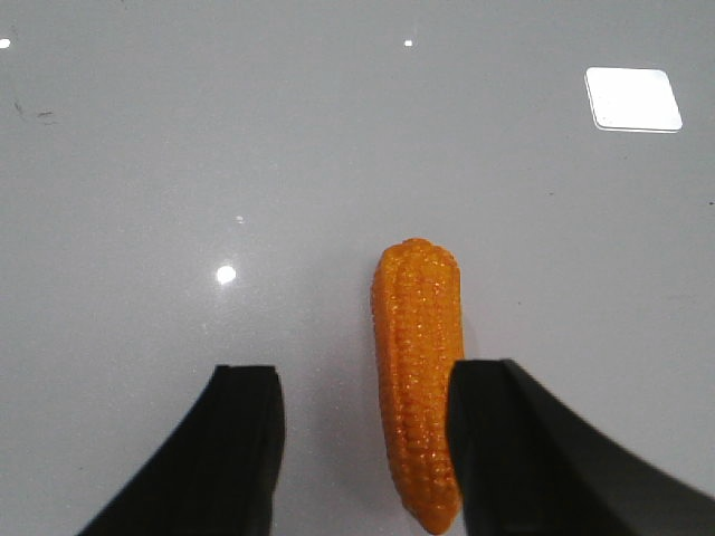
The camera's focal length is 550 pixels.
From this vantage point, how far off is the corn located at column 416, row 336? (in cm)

25.6 centimetres

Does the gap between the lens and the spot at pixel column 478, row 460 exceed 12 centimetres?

No

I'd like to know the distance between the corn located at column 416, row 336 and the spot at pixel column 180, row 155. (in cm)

21.1 centimetres

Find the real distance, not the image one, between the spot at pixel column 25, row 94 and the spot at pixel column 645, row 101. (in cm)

44.3 centimetres

